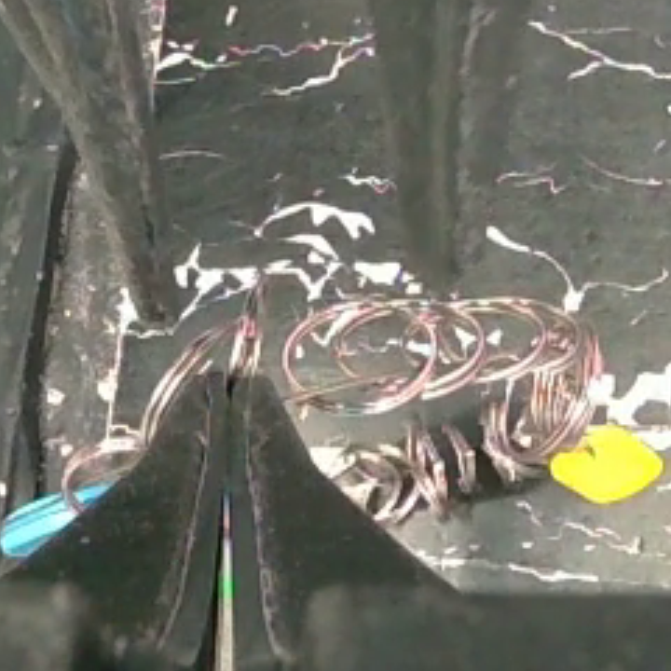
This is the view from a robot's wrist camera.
I'd like to know the width of the yellow tag seen at x=610, y=468.
Answer:
Side to side, the width of the yellow tag seen at x=610, y=468 is about 24 millimeters.
